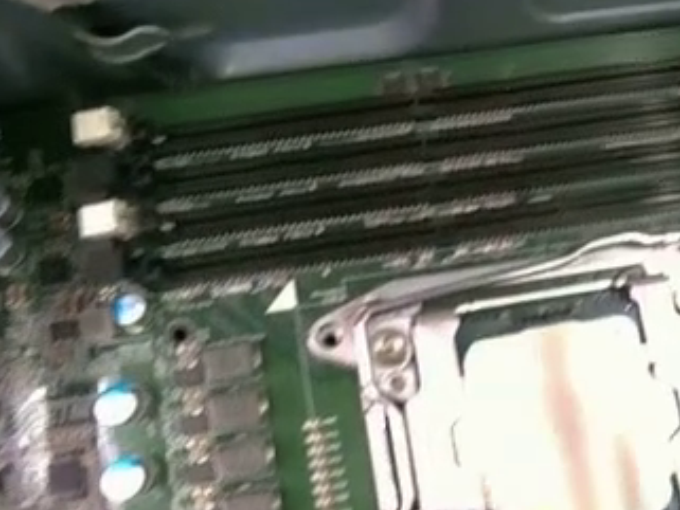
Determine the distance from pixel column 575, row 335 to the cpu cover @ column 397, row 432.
roughly 0.044 m
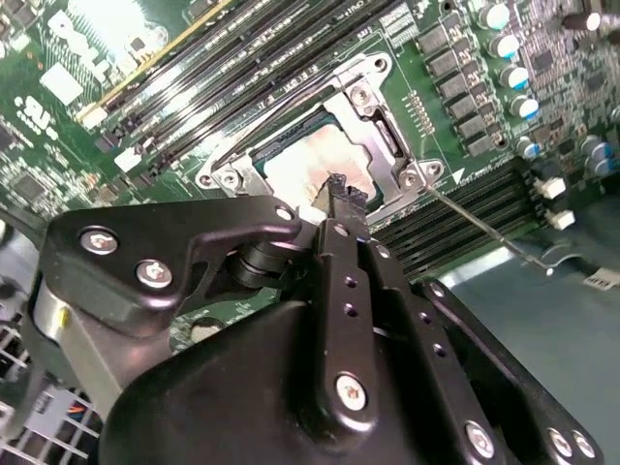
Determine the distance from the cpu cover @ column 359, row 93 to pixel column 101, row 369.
roughly 0.137 m
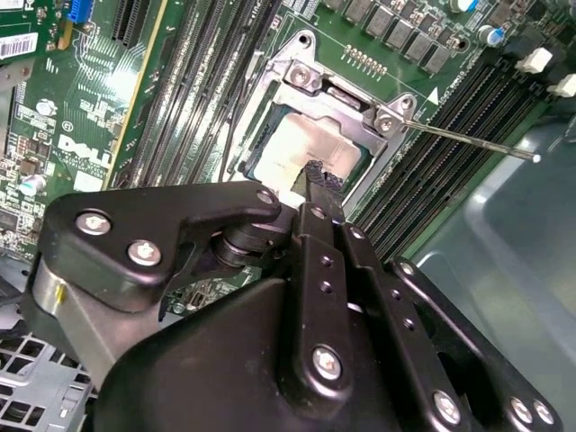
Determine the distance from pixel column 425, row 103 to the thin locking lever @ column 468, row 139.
roughly 0.047 m
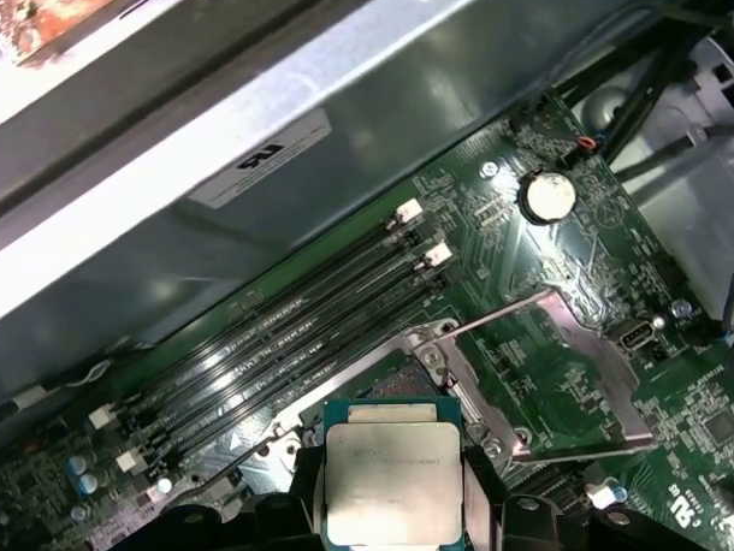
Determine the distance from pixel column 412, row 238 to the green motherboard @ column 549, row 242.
roughly 0.061 m
